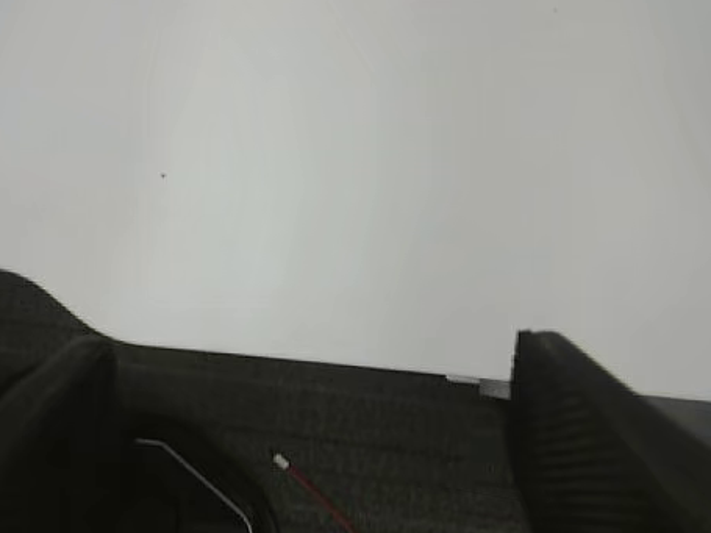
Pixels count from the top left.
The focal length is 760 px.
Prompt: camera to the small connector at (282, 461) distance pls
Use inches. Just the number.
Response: 35.8

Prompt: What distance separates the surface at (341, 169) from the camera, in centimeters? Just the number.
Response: 31.1

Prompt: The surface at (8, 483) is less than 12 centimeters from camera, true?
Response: yes

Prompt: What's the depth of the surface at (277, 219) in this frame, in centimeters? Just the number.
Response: 30.6

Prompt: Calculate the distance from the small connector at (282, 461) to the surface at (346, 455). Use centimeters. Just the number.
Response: 7.6

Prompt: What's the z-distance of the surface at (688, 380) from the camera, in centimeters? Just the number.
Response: 30.8

